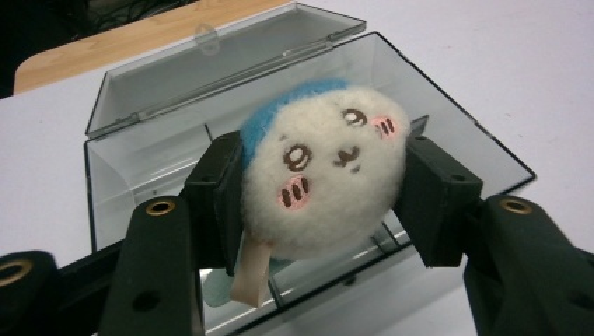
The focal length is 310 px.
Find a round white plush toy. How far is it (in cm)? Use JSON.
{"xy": [324, 136], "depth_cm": 7.8}
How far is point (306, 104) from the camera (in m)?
0.082
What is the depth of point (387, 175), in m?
0.082
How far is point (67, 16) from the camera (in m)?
1.574
